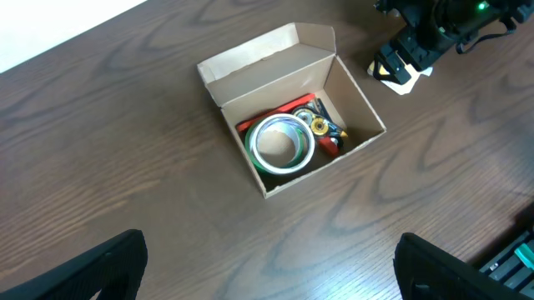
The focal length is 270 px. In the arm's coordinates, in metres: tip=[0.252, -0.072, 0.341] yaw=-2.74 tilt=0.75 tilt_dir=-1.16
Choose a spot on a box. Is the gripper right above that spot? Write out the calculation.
Box: at (284, 66)
Spot straight below the gripper: (268, 235)
Error right in the picture: about 0.024 m
Error up in the picture: about 0.257 m
Picture right, in the arm's axes = (cos(yaw), sin(yaw)) = (cos(-2.74), sin(-2.74)) = (-0.920, -0.391)
Picture up, in the arm's axes = (-sin(yaw), cos(yaw)) = (0.391, -0.920)
Move = error right * picture right + error up * picture up = 0.024 * (-0.920, -0.391) + 0.257 * (0.391, -0.920) = (0.078, -0.246) m
New position = tip + move = (0.252, -0.072) + (0.078, -0.246) = (0.330, -0.318) m
Length of the move = sqrt(0.078^2 + (-0.246)^2) = 0.258 m
Lined up (within 0.02 m)? 0.258 >= 0.02, so no
